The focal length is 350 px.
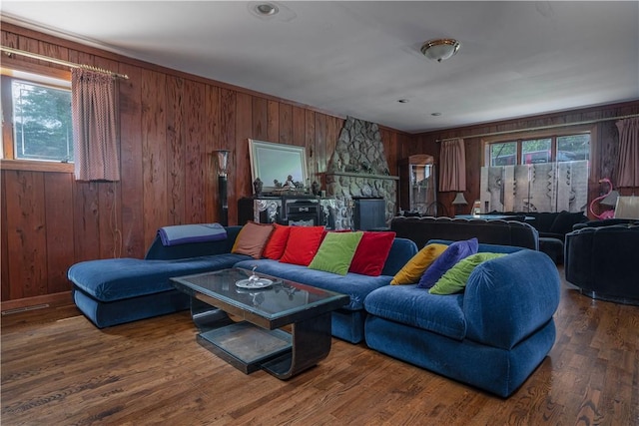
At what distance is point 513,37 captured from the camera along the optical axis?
341 cm

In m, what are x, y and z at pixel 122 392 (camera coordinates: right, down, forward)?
(-1.07, 0.98, 1.89)

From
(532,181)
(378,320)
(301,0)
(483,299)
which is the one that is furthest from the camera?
(532,181)

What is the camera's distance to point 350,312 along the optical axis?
2.50 metres

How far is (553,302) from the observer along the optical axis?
2193mm

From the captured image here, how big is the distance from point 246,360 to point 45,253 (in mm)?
2647

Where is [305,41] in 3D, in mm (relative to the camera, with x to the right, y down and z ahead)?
(-147, -1739, 3512)

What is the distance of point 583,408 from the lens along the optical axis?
5.65 feet

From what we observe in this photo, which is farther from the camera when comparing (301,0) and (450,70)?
(450,70)

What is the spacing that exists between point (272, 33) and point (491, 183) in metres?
5.83

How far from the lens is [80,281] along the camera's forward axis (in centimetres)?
294

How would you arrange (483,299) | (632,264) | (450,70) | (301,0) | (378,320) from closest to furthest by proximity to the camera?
1. (483,299)
2. (378,320)
3. (301,0)
4. (632,264)
5. (450,70)

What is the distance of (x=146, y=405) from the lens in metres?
1.77

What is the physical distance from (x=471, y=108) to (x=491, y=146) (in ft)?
5.82

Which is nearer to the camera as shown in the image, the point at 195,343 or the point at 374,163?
the point at 195,343

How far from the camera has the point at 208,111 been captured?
4.67 meters

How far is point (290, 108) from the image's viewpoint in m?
5.69

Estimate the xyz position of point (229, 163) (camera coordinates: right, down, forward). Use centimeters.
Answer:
(-128, -71, 492)

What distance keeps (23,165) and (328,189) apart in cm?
420

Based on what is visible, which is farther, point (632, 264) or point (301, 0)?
point (632, 264)

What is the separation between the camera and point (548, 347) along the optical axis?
220 cm

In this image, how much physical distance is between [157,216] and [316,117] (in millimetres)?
3216

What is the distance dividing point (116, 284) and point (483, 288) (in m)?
2.67
